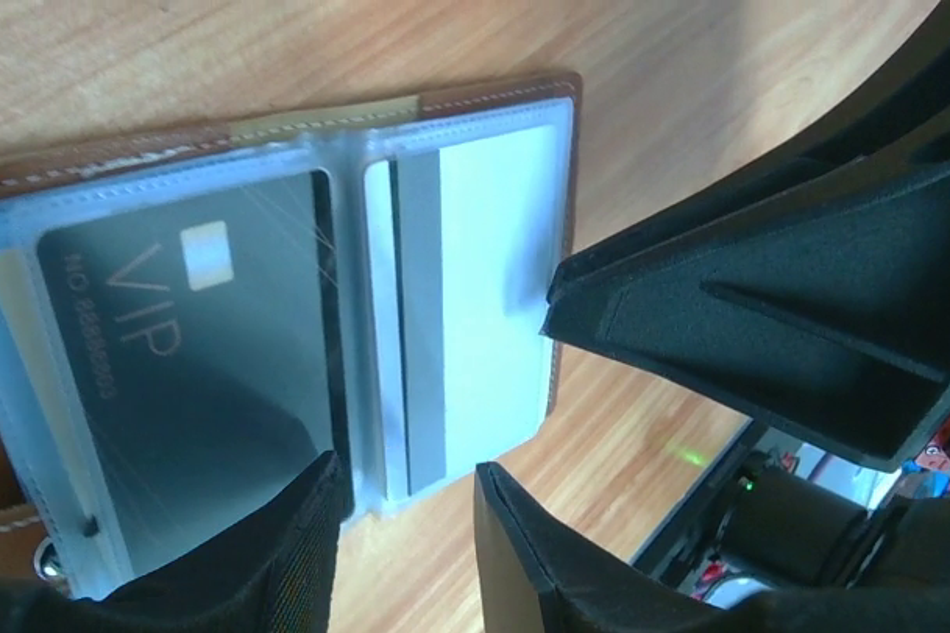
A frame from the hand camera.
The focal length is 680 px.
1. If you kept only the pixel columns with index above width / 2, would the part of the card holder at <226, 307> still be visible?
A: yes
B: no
B
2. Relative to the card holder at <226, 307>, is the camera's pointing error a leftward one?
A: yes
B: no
B
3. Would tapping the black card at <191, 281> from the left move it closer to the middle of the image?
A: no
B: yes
B
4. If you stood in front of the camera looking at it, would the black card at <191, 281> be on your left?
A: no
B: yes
A
